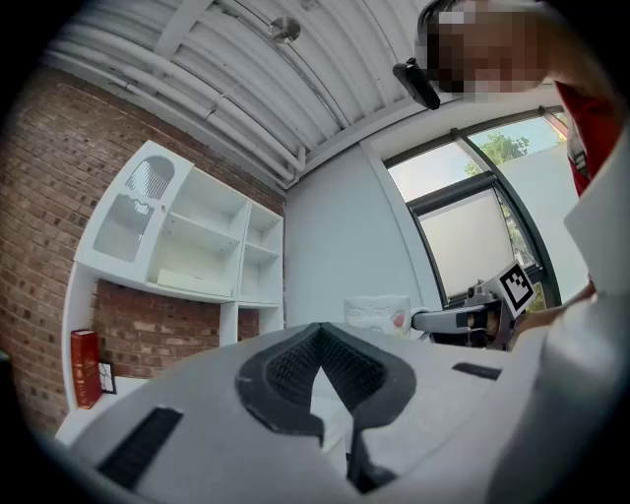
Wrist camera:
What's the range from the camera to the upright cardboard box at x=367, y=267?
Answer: not visible
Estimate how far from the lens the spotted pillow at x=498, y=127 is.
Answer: not in view
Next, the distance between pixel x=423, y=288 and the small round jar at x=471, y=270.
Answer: small round jar not found
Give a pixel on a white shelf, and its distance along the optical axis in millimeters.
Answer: x=186, y=237, 666 mm
